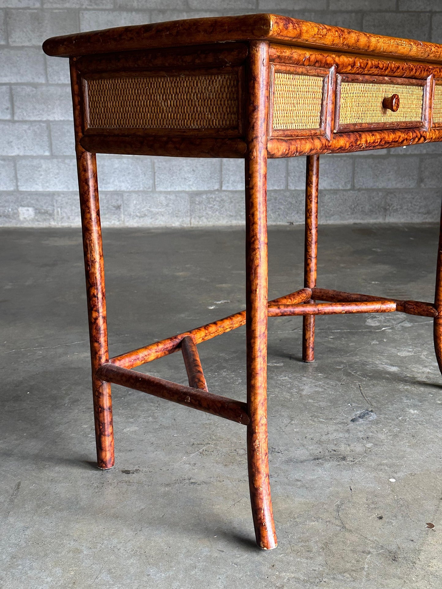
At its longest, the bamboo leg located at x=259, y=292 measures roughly 0.7 m.
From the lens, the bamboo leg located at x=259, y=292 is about 1.4 m away.
